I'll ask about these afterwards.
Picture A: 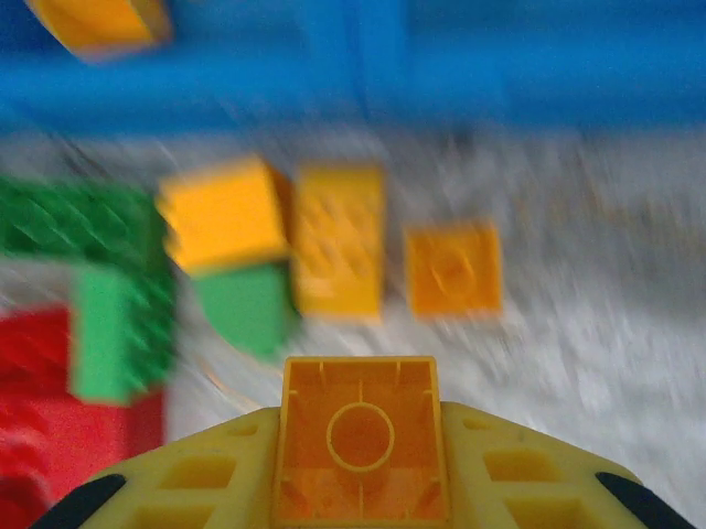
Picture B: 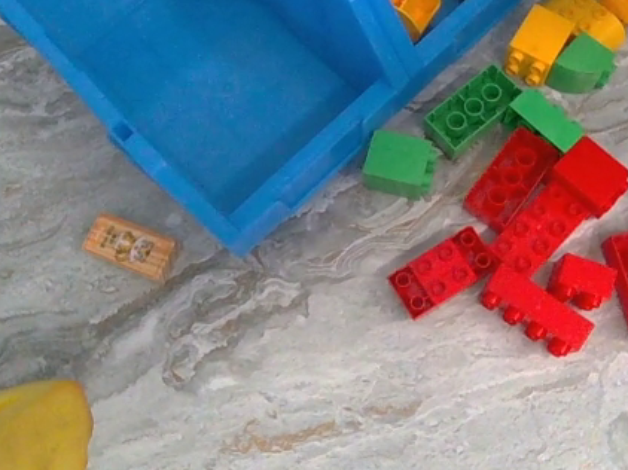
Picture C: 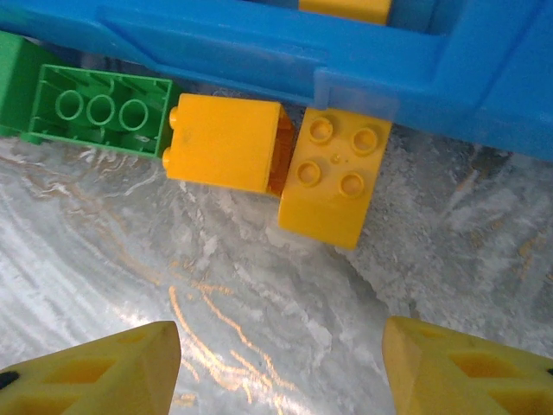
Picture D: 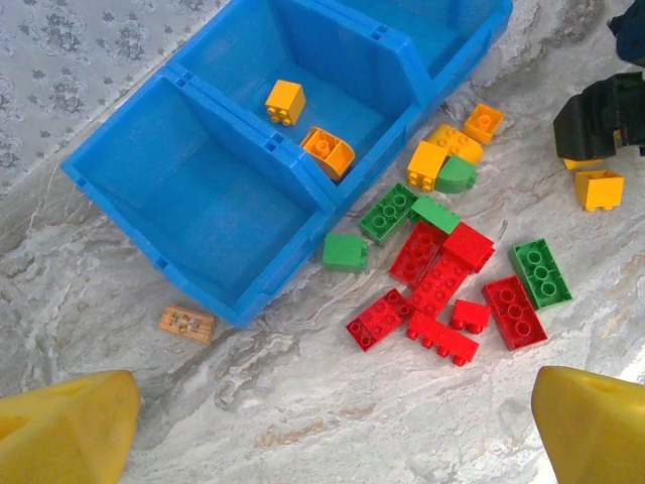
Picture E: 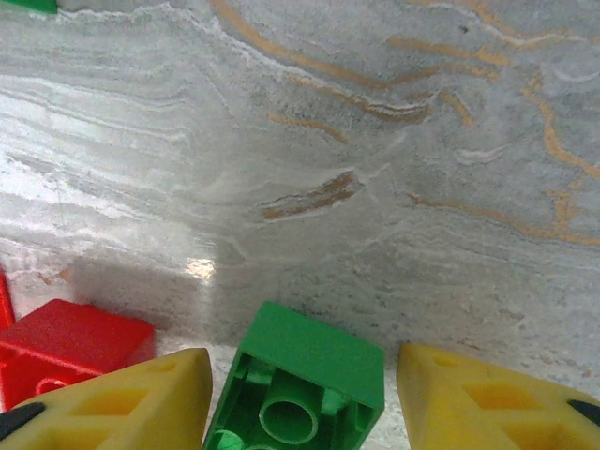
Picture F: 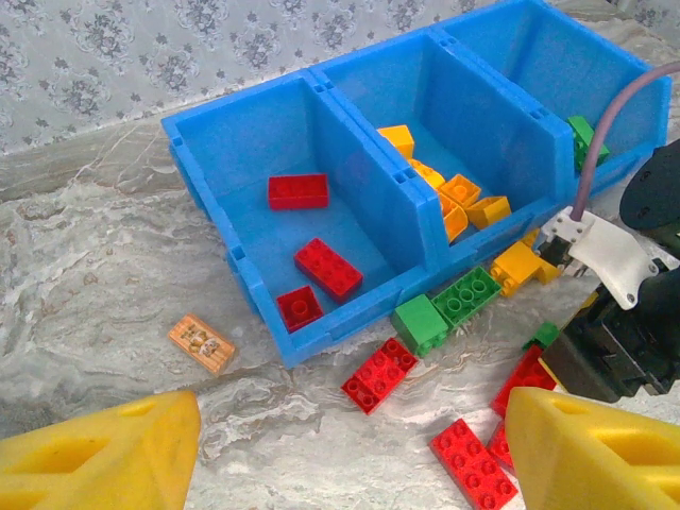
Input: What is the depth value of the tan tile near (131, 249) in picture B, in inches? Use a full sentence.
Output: Relative to the camera, the tan tile near (131, 249) in picture B sits at a depth of 15.8 inches.
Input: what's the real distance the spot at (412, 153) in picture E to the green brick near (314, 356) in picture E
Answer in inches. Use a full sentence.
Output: The distance from the spot at (412, 153) in picture E to the green brick near (314, 356) in picture E is 1.9 inches.
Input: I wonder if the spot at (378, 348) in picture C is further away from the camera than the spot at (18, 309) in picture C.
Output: No.
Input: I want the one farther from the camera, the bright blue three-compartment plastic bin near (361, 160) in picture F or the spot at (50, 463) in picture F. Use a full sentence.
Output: For the bright blue three-compartment plastic bin near (361, 160) in picture F versus the spot at (50, 463) in picture F, the deeper object is the bright blue three-compartment plastic bin near (361, 160) in picture F.
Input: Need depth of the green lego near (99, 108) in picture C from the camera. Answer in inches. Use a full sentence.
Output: The green lego near (99, 108) in picture C has a depth from the camera of 5.7 inches.
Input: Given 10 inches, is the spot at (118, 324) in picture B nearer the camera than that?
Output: No.
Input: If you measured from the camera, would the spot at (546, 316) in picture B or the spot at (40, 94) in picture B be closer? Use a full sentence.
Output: Of the spot at (546, 316) in picture B and the spot at (40, 94) in picture B, the shallower in depth is the spot at (546, 316) in picture B.
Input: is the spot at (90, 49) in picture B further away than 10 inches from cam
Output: Yes.
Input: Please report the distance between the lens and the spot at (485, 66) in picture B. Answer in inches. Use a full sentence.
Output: The spot at (485, 66) in picture B has a depth from the camera of 16.1 inches.
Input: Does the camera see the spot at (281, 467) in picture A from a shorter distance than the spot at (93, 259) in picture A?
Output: Yes.
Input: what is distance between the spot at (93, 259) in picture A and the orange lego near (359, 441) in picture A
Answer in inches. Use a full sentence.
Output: A string stretched from the spot at (93, 259) in picture A to the orange lego near (359, 441) in picture A would measure 5.4 inches.
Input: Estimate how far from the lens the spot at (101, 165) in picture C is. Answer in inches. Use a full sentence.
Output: Seen from the camera, the spot at (101, 165) in picture C lies at a depth of 6.5 inches.
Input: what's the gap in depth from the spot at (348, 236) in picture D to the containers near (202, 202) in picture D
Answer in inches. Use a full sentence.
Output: The extra depth of the containers near (202, 202) in picture D over the spot at (348, 236) in picture D is 3.0 inches.
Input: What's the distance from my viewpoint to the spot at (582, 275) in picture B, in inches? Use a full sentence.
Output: The distance from the camera to the spot at (582, 275) in picture B is 13.2 inches.
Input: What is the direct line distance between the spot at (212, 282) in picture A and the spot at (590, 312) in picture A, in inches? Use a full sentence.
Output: The 3D distance between the spot at (212, 282) in picture A and the spot at (590, 312) in picture A comes to 5.6 inches.
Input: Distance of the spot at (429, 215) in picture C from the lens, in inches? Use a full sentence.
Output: As far as I can tell, the spot at (429, 215) in picture C is 5.3 inches from the camera.
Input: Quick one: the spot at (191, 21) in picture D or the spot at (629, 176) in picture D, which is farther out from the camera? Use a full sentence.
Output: Measured from the camera, the farther of the spot at (629, 176) in picture D and the spot at (191, 21) in picture D is the spot at (191, 21) in picture D.
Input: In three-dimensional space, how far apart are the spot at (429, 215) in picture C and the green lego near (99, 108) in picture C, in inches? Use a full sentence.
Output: distance from the spot at (429, 215) in picture C to the green lego near (99, 108) in picture C is roughly 5.8 inches
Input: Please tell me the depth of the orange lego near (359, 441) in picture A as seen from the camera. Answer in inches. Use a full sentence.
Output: The estimated depth of the orange lego near (359, 441) in picture A from the camera is 3.5 inches.
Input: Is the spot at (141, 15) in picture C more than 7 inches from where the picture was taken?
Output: No.
